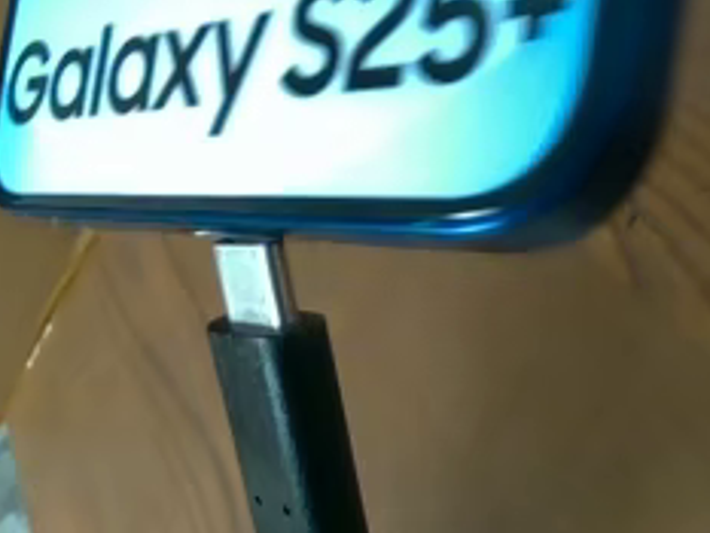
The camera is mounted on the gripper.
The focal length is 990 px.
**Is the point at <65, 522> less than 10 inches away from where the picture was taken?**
No.

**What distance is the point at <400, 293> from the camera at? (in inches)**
19.9

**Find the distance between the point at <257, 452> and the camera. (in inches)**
3.6

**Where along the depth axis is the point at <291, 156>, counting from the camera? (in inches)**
2.9

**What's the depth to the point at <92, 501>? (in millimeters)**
699

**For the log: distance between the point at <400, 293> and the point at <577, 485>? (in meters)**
0.157

